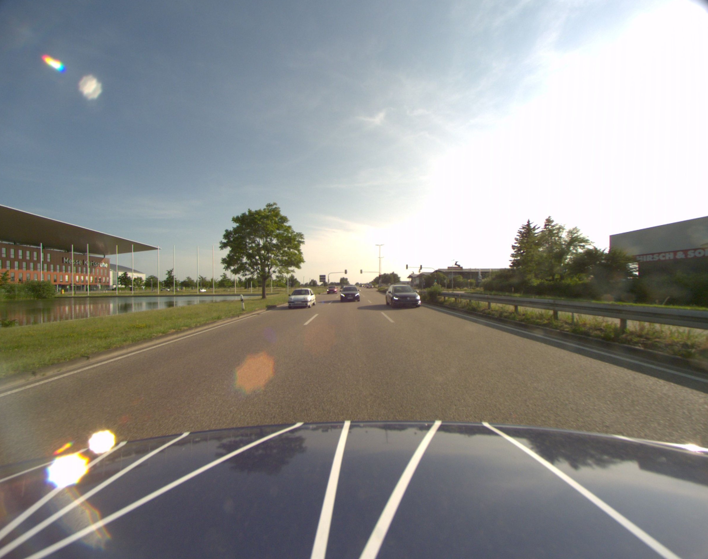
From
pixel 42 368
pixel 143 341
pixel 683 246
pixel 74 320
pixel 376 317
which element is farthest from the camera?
pixel 683 246

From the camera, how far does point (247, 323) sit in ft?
40.6

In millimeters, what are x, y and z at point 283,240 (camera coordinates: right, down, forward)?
(-9288, -5005, 34592)

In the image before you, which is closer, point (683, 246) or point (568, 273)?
point (683, 246)

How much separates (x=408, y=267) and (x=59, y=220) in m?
101

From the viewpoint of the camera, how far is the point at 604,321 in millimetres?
6563

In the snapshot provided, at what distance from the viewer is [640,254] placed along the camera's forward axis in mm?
37019

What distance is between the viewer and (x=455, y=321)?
1138 cm

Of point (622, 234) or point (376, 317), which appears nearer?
point (376, 317)

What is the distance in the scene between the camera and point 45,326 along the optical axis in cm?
1293

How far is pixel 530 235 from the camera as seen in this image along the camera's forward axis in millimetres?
48491

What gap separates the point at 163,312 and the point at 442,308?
1882 centimetres

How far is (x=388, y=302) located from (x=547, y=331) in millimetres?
11466

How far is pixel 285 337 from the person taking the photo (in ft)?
28.7

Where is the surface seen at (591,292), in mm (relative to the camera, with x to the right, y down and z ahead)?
(28391, 1519, 32918)

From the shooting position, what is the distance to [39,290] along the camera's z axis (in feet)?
177

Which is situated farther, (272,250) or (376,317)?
(272,250)

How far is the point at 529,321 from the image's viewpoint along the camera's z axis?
357 inches

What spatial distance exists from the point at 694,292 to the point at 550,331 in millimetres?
27559

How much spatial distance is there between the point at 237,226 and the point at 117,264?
163 feet

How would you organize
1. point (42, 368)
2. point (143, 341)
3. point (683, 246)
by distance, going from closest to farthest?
point (42, 368)
point (143, 341)
point (683, 246)

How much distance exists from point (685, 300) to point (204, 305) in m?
43.3

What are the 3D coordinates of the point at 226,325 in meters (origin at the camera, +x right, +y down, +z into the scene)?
(-5.83, 2.08, 11.98)
